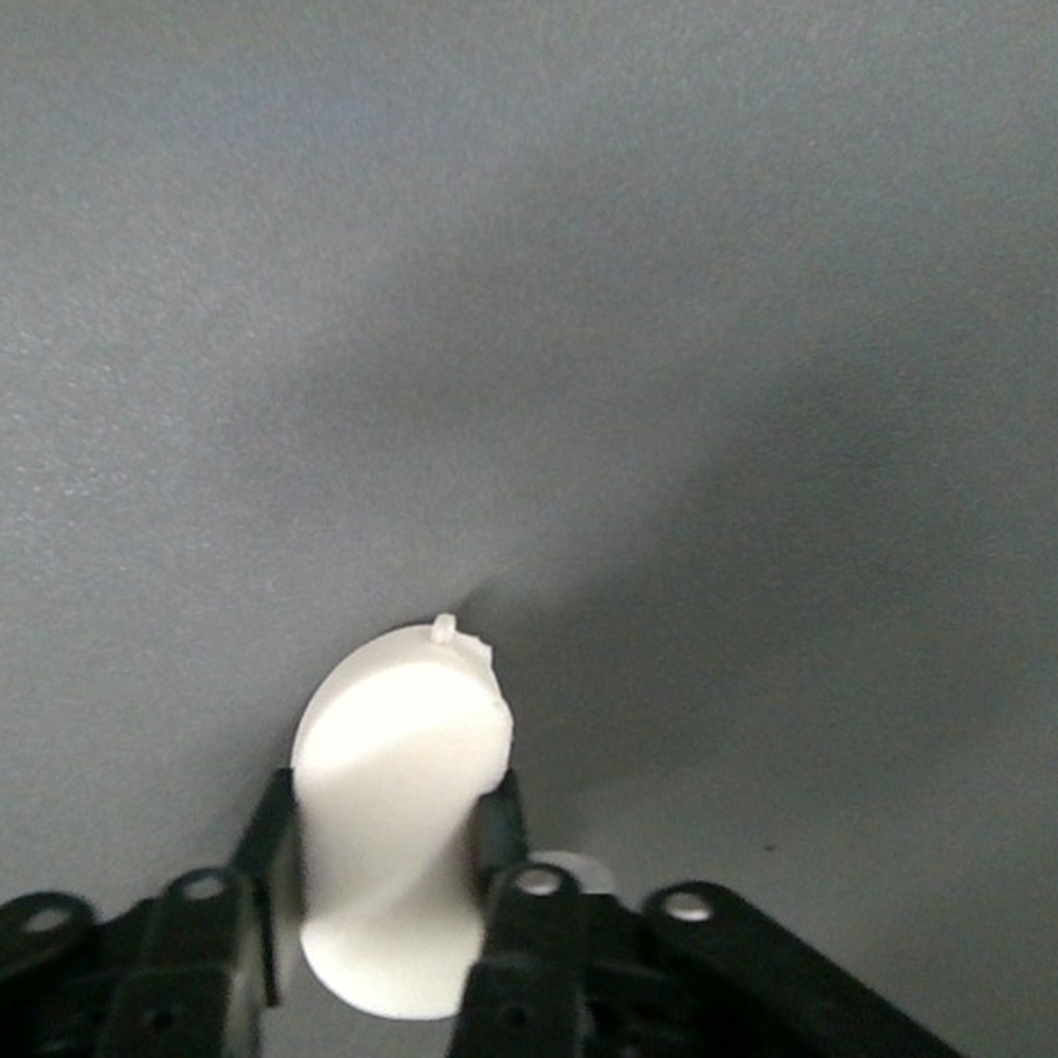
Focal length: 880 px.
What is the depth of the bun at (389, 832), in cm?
15.8
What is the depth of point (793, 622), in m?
0.180
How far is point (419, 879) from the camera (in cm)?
15.1
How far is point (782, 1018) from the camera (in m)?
0.091
